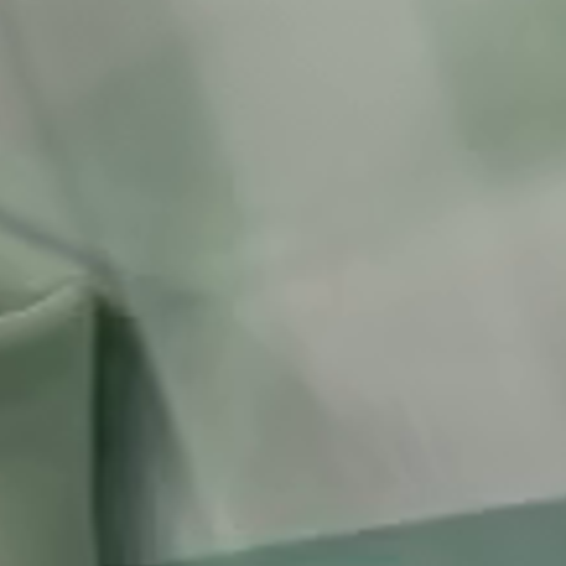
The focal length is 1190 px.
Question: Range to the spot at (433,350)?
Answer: I'd say 17.2 cm.

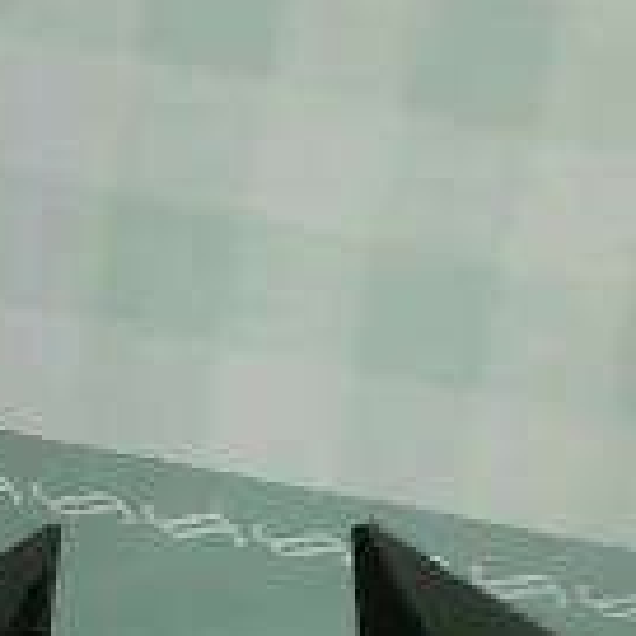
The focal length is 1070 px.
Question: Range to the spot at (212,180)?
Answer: I'd say 32.5 cm.

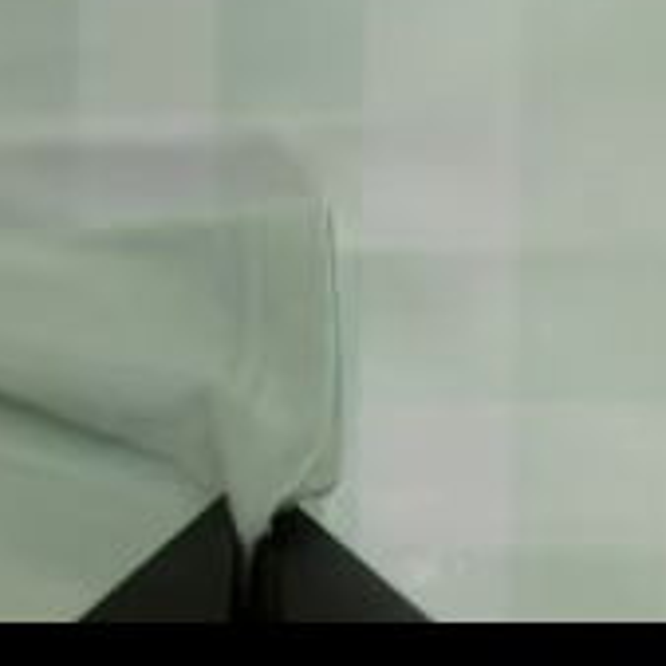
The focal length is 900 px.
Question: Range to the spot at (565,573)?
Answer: I'd say 25.1 cm.

